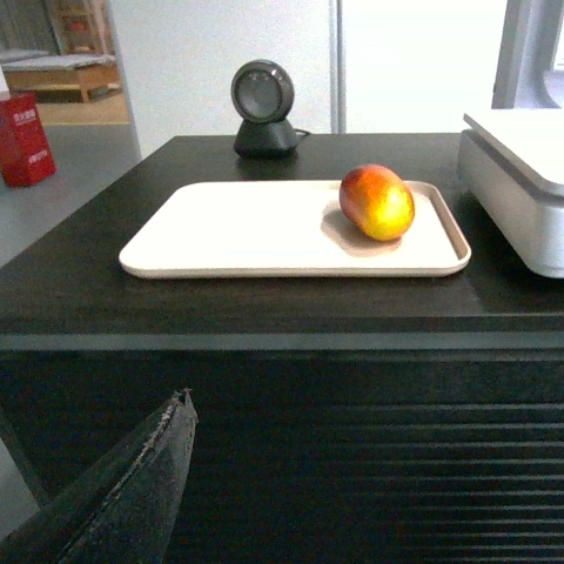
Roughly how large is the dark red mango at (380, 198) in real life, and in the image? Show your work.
Real span: about 6.2 cm
Edge pixels: (356, 227), (399, 176)
Apparent span = sqrt((399 - 356)^2 + (227 - 176)^2) = 67 px
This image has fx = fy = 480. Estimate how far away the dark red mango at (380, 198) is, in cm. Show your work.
Distance from the camera = focal length * real span / apparent span = 480 * 6.2 / 67 = 44.4 cm
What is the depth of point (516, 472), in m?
0.404
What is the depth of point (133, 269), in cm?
39.3
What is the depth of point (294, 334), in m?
0.354
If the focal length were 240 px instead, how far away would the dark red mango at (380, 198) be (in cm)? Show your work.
Distance from the camera = focal length * real span / apparent span = 240 * 6.2 / 67 = 22.2 cm
